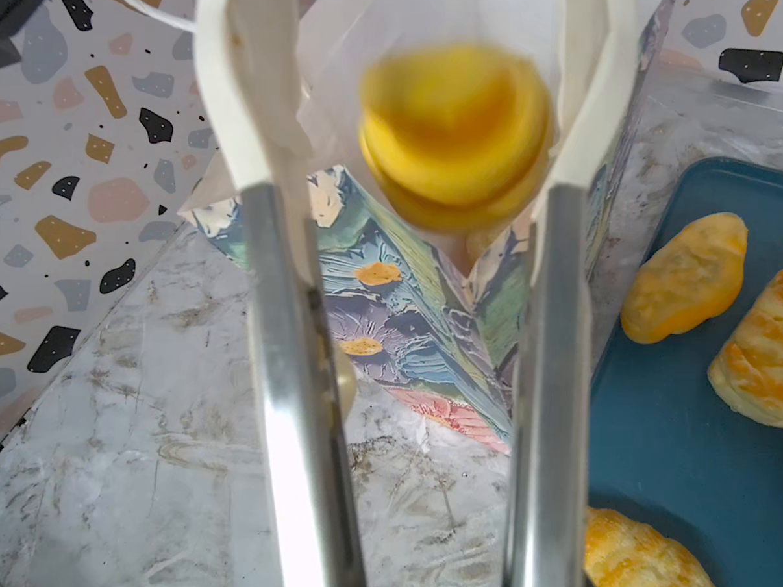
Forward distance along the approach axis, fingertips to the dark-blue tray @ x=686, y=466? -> 16.1cm
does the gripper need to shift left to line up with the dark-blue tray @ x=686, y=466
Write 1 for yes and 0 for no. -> 0
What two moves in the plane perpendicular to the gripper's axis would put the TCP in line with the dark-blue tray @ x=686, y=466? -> 17.9cm to the right / 15.3cm down
